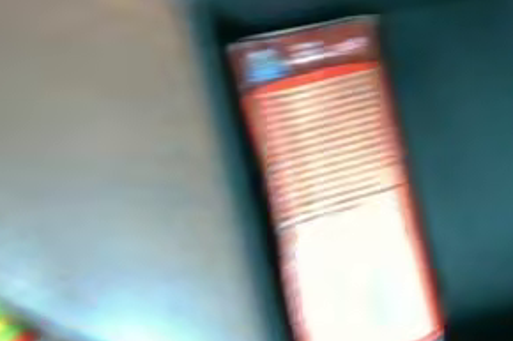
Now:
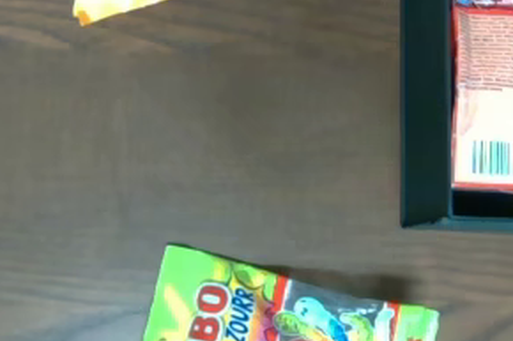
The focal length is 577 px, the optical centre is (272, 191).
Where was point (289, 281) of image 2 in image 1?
out of view
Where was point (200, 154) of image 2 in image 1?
out of view
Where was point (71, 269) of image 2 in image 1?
out of view
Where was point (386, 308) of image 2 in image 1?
out of view
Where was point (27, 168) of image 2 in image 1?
out of view
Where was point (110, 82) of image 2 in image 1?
out of view
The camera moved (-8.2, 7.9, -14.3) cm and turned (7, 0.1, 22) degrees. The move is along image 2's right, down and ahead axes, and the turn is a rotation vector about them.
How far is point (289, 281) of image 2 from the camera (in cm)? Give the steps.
Same point in image 1: out of view, so can't triangulate
Depth by eye ≈ 39.1 cm
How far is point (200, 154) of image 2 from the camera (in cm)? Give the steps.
Same point in image 1: out of view, so can't triangulate
Depth by eye ≈ 40.8 cm
